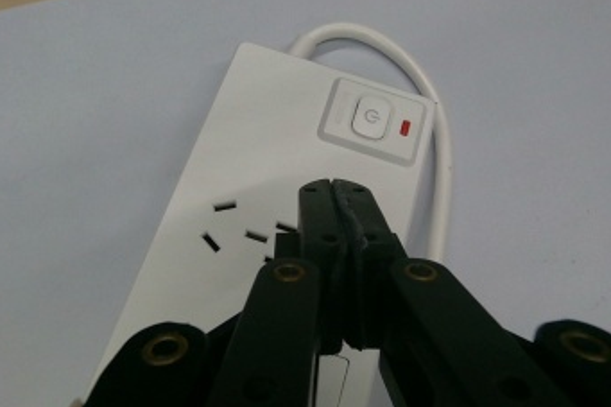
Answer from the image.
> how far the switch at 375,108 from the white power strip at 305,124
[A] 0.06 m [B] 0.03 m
B
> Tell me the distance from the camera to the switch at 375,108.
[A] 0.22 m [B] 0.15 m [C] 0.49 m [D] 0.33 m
B
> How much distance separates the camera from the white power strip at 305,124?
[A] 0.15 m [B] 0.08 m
A
